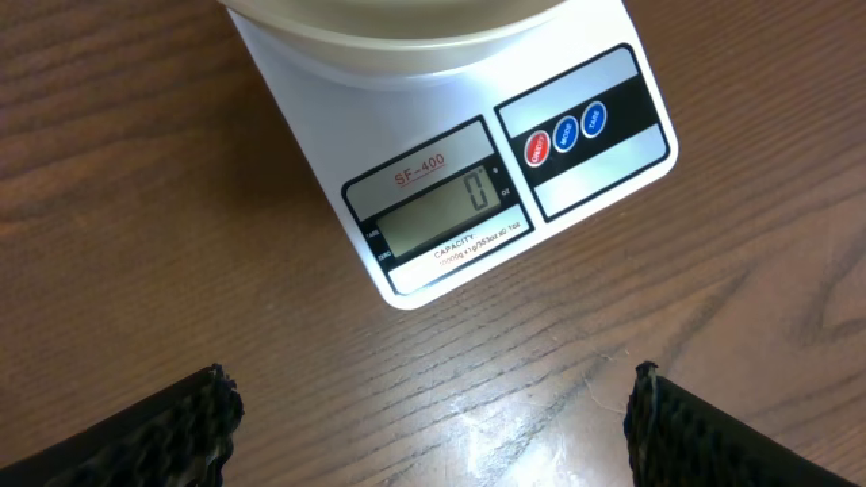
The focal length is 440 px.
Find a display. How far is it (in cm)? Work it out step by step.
Pixel: (464, 198)
Edges: (384, 237), (492, 185)
Apparent span = sqrt((492 - 384)^2 + (237 - 185)^2) = 120 px
True span: about 5.2 cm
Distance from the camera = focal length * true span / apparent span = 440 * 5.2 / 120 = 19.1 cm
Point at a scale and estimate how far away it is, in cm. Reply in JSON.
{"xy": [467, 161], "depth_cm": 18.9}
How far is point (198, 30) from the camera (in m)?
0.197
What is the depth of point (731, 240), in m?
0.221
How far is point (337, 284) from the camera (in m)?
0.204
